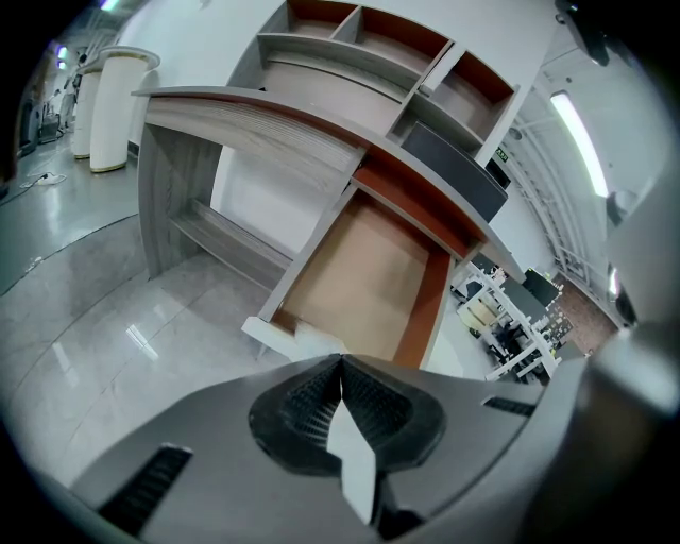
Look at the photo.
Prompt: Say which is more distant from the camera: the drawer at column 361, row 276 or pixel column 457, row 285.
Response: pixel column 457, row 285

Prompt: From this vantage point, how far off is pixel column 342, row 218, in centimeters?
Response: 24.2 cm

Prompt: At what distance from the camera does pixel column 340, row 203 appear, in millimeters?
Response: 188 mm

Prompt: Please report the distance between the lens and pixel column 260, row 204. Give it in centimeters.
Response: 66.2 cm

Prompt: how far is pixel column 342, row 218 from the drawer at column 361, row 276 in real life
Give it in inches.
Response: 3.8 in

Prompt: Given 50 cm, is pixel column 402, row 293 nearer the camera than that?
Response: yep

